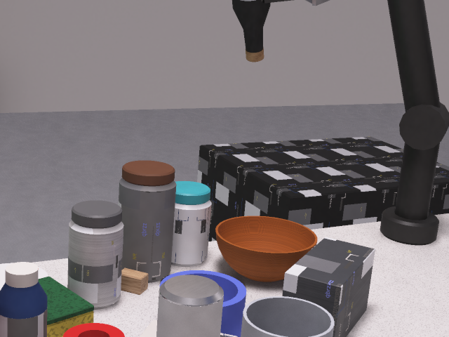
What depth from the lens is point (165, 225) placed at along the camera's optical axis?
911 millimetres

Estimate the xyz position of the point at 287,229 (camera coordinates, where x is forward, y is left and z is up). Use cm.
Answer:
(102.4, -8.6, -8.4)

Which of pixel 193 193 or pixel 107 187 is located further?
pixel 107 187

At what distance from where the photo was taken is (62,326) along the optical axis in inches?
30.54

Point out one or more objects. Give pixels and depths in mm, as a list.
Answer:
- box (334, 281): 779 mm

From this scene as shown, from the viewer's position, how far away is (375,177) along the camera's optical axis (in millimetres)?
2047

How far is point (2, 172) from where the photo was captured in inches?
153.41

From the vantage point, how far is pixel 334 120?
5890mm

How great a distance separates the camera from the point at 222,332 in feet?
2.57

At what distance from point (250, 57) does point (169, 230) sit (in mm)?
416

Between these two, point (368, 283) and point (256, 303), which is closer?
point (256, 303)

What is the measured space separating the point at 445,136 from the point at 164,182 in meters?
5.05

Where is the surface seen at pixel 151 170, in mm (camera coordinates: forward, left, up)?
(902, 88, -2)

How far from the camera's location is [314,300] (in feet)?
2.57

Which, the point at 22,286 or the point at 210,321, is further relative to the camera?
the point at 22,286

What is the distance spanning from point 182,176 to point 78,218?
3.26m

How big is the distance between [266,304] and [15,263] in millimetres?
243

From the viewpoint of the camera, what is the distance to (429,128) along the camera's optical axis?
3.550 ft
